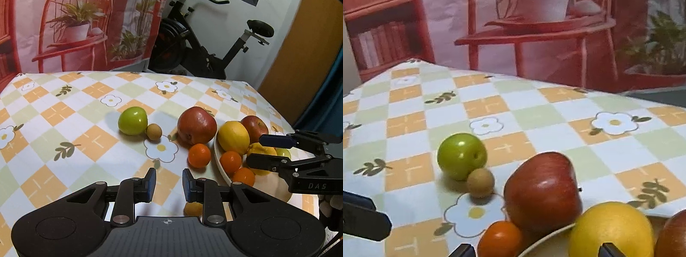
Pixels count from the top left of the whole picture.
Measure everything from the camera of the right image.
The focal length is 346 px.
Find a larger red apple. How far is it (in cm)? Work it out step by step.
Location: (543, 191)
Opposite edges: (505, 212), (576, 178)
Apparent size = √((576 - 505)² + (212 - 178)²) = 79 px
Real size ≈ 5.8 cm
Distance = focal length · real size / apparent size = 346 · 5.8 / 79 = 25.4 cm
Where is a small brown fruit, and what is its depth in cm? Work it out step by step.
Location: (479, 182)
Opposite edges: (479, 168), (480, 200)
Apparent size = √((480 - 479)² + (200 - 168)²) = 32 px
Real size ≈ 2.8 cm
Distance = focal length · real size / apparent size = 346 · 2.8 / 32 = 30.3 cm
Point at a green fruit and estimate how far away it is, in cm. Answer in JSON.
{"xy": [461, 155], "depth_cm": 30.8}
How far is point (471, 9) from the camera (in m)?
0.797
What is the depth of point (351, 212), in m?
0.181
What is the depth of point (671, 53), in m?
1.026
